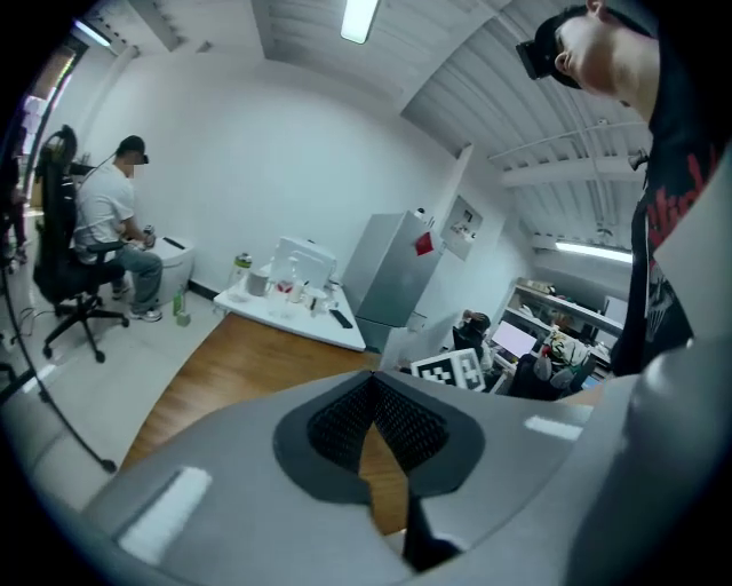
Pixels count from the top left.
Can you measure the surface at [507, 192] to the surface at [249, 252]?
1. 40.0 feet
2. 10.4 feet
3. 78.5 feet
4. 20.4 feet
2. 10.4 feet
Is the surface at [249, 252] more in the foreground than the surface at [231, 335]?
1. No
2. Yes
1. No
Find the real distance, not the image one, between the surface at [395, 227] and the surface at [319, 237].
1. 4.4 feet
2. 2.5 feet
2. 2.5 feet
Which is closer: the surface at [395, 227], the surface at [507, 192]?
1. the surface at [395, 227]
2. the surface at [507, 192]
1. the surface at [395, 227]
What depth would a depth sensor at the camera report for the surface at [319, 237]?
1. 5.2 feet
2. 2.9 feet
1. 5.2 feet
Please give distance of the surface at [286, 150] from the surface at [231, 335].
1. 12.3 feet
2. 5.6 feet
2. 5.6 feet
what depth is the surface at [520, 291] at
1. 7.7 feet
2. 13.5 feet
1. 7.7 feet
